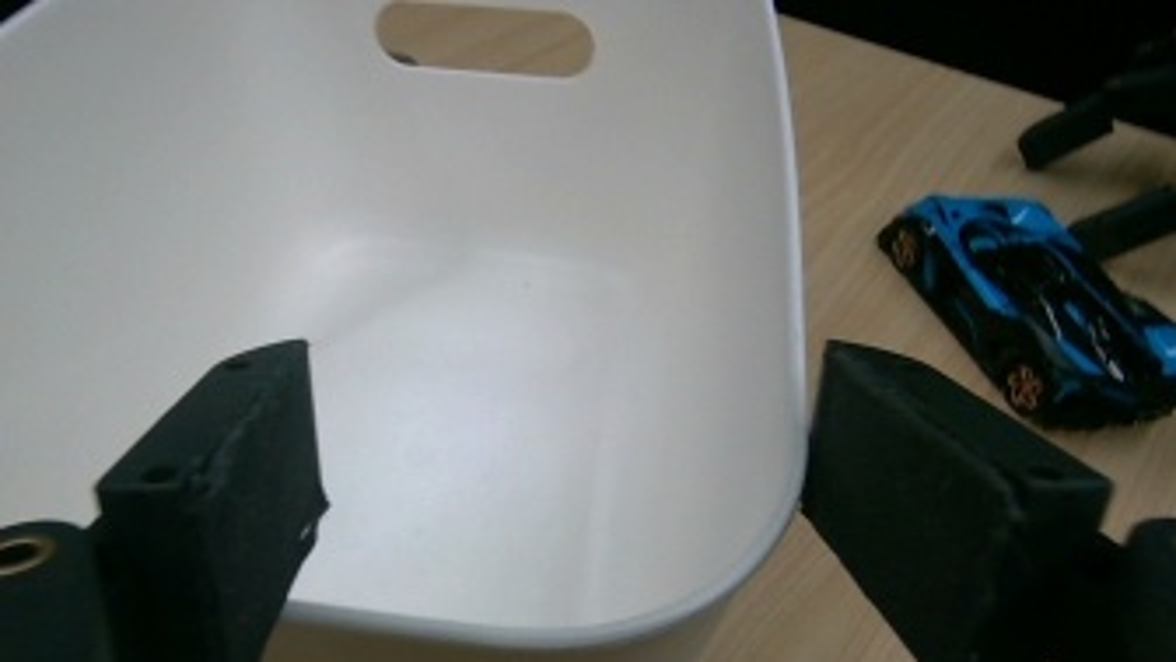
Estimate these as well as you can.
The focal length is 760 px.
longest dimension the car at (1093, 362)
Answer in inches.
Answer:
~5.2 in
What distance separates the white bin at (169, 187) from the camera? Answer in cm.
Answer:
~26.5 cm
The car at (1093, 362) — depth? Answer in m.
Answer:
~0.279 m
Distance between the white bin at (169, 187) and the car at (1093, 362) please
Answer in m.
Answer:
~0.341 m
